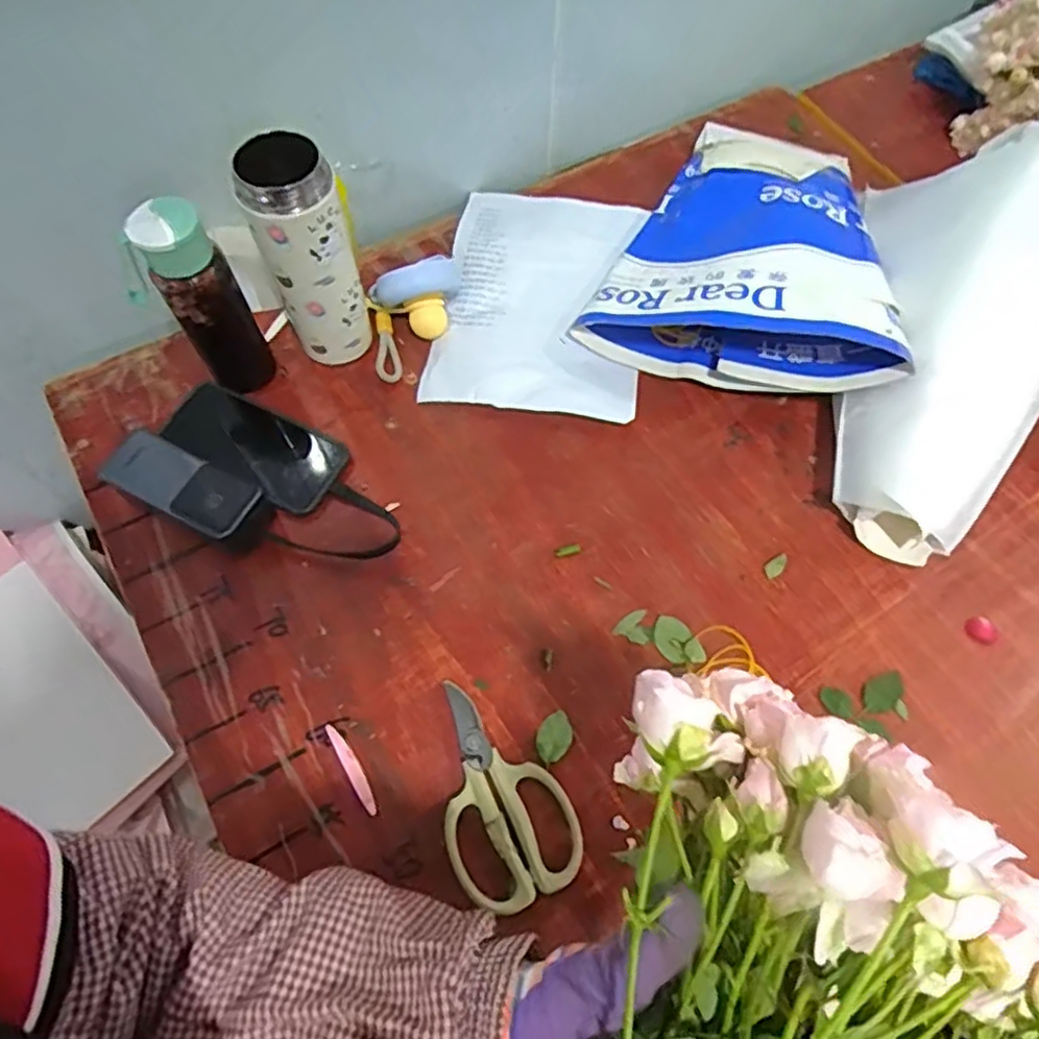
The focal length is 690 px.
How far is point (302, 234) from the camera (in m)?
0.554
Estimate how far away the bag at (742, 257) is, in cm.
69.0
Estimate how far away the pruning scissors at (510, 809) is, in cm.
49.9
